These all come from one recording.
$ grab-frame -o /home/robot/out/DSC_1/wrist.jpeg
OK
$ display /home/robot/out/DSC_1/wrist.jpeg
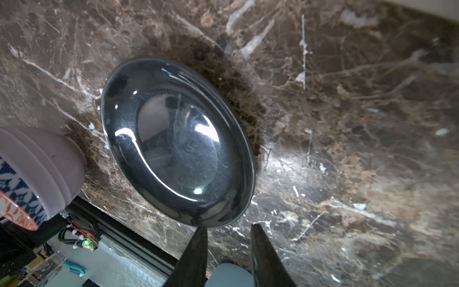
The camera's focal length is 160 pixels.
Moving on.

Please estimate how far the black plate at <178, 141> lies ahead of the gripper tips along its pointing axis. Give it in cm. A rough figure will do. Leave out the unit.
6
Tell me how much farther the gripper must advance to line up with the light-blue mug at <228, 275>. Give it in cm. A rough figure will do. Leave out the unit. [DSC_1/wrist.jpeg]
4
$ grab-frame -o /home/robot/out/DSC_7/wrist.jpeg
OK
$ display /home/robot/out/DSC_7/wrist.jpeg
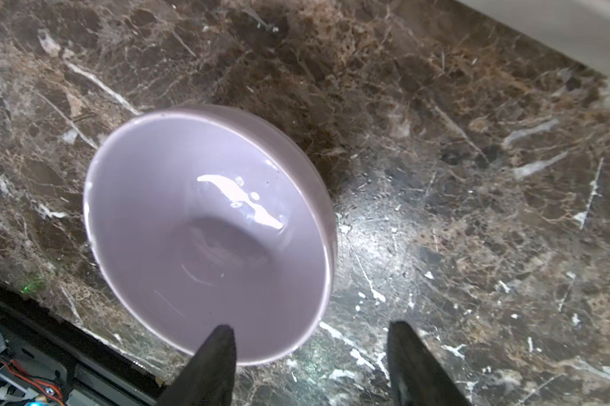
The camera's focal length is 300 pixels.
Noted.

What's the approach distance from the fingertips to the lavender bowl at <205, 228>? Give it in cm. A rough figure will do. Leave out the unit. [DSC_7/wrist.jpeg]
8
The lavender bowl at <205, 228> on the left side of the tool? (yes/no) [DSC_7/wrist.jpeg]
yes
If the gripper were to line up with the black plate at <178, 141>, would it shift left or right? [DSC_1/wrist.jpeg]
left
